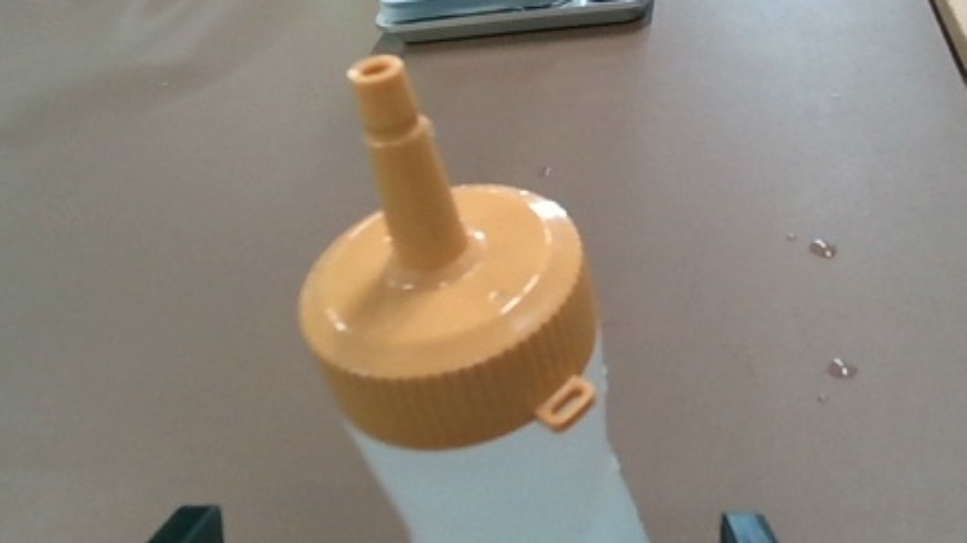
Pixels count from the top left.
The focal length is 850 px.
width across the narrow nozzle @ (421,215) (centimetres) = 1.1
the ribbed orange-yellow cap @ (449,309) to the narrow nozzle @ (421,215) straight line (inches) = 0.6
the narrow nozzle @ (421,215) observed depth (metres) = 0.141
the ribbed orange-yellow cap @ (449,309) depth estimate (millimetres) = 139
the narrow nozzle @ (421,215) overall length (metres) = 0.037
